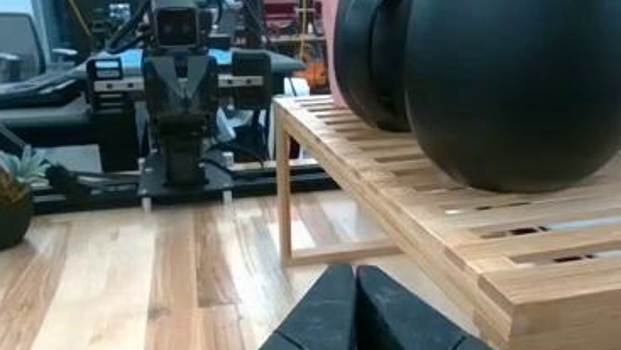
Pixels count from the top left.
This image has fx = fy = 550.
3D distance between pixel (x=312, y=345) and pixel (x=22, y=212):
63.8 cm
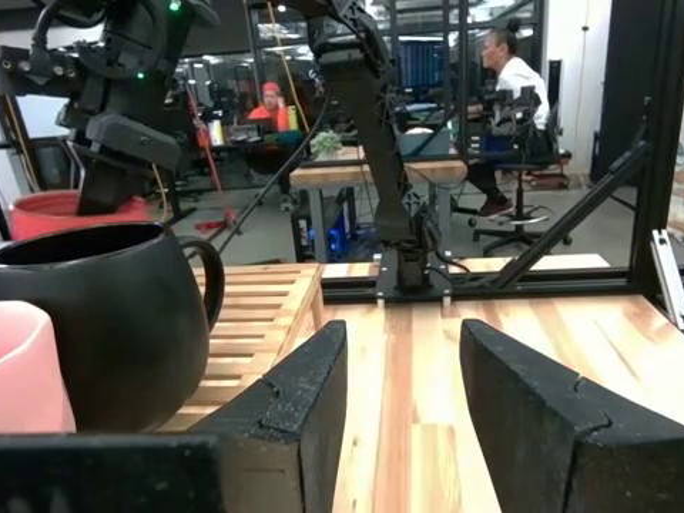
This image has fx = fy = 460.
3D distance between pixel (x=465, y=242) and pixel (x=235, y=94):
290.2 cm
